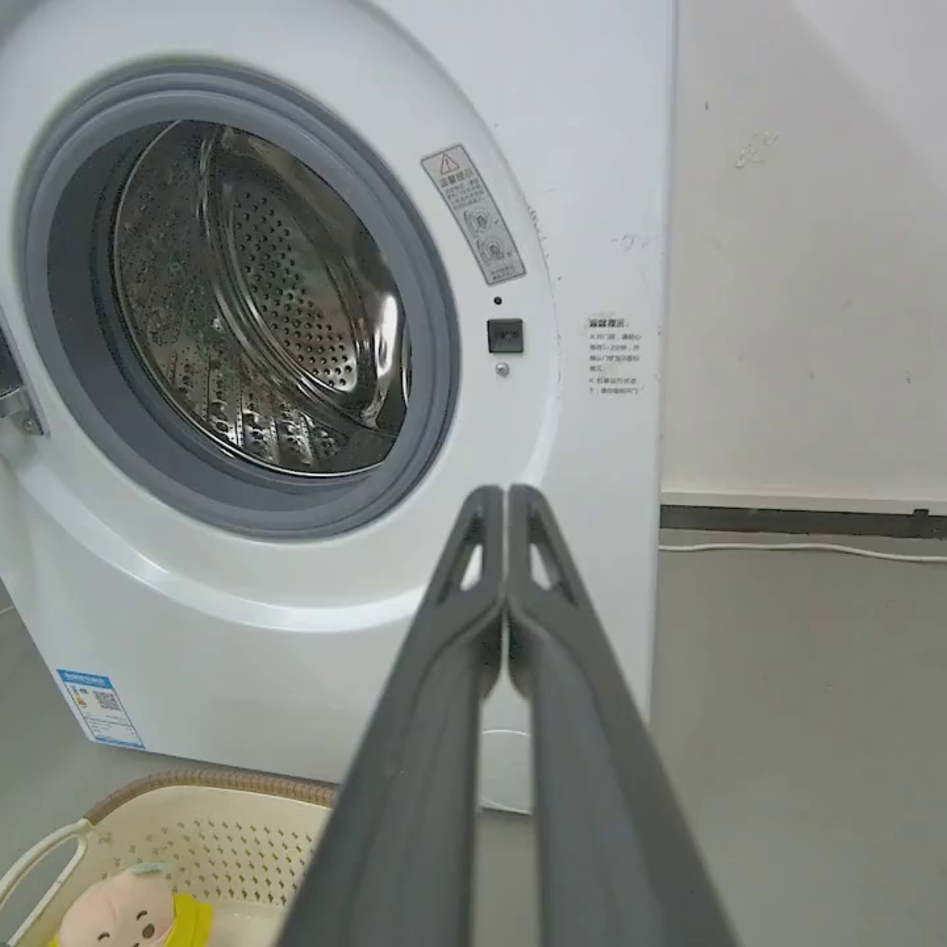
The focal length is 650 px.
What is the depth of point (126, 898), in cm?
43.5
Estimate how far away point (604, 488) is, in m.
0.41
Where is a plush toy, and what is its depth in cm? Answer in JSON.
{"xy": [129, 912], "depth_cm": 43.0}
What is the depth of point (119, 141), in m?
0.41
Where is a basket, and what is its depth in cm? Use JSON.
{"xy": [228, 824], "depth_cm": 52.8}
